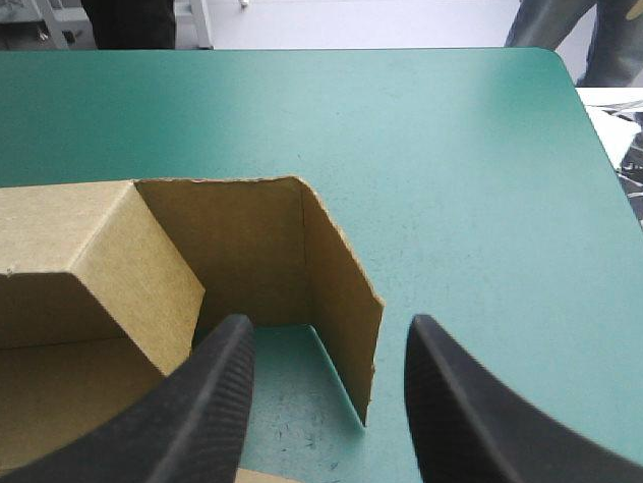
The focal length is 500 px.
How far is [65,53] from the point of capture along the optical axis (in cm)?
67.6

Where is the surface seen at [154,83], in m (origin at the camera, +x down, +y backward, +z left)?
(-0.204, -0.642, 0.216)

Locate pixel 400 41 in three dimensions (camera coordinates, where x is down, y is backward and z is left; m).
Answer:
(-0.781, -1.937, -0.308)

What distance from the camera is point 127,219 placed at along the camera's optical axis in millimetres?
277

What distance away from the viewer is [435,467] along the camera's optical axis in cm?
9.7

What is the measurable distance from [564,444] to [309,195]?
241 mm

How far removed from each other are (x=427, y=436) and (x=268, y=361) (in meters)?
0.340

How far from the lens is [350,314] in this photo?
0.321 metres

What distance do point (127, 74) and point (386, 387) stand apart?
511 millimetres

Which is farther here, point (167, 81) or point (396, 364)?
point (167, 81)

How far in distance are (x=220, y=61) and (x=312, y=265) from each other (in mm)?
424

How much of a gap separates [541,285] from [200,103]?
0.439 metres

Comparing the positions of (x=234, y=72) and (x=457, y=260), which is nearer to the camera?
(x=457, y=260)

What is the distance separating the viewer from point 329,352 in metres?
0.425

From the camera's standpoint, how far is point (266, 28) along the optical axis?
1968 millimetres

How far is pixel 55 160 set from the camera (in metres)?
0.560

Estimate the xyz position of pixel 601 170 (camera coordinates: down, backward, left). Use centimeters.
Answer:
(-7.9, -56.3, -31.2)

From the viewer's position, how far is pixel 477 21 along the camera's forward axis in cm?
202.8

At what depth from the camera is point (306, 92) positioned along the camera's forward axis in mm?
634

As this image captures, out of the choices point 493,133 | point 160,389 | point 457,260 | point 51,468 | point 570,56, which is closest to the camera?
point 51,468

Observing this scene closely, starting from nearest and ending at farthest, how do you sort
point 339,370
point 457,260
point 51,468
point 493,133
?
point 51,468 → point 339,370 → point 457,260 → point 493,133

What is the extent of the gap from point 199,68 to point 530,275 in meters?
0.479

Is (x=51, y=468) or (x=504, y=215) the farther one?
(x=504, y=215)
